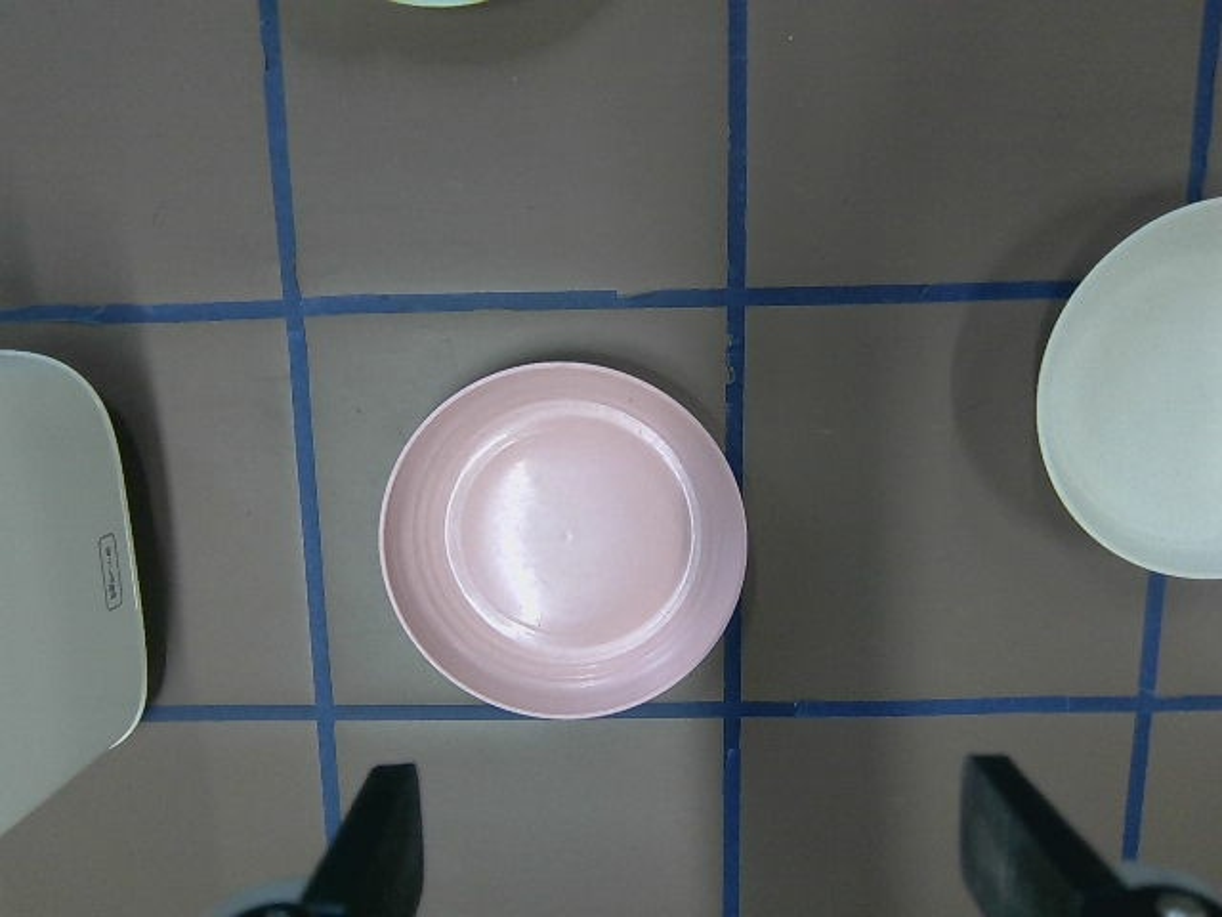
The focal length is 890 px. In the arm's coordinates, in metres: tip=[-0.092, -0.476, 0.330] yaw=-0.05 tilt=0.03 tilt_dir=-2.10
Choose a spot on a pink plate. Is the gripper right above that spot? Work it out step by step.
Pink plate: pixel (562, 533)
Going straight down, the gripper lands at: (650, 479)
Error right in the image: about -0.051 m
Error up in the image: about -0.032 m
Image right, in the arm's axes = (cos(yaw), sin(yaw)) = (cos(-0.05), sin(-0.05)) = (0.999, -0.050)
Image up, in the arm's axes = (-sin(yaw), cos(yaw)) = (0.050, 0.999)
Move = error right * image right + error up * image up = -0.051 * (0.999, -0.050) + (-0.032) * (0.050, 0.999) = (-0.053, -0.029) m
Goal = tip + move = (-0.092, -0.476) + (-0.053, -0.029) = (-0.145, -0.505) m
Length of the move = sqrt((-0.053)^2 + (-0.029)^2) = 0.060 m
Lined up (within 0.02 m)? 0.060 >= 0.02, so no
